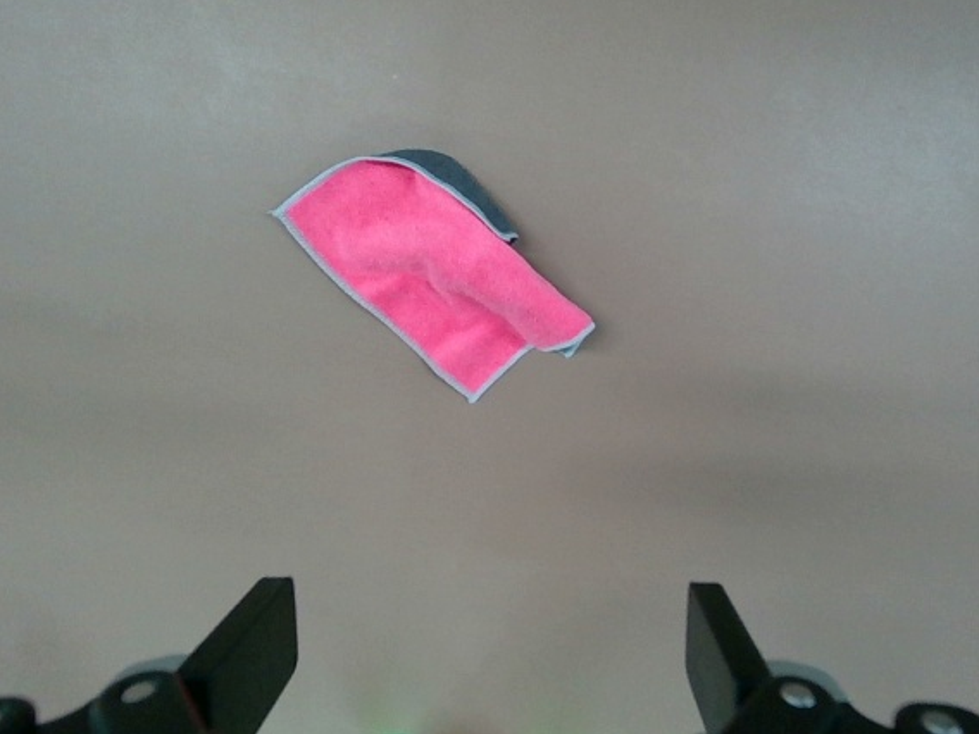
camera range to the towel ... 557 millimeters
the towel breadth ... 140 millimeters
longest extent of the towel ... 222 millimeters
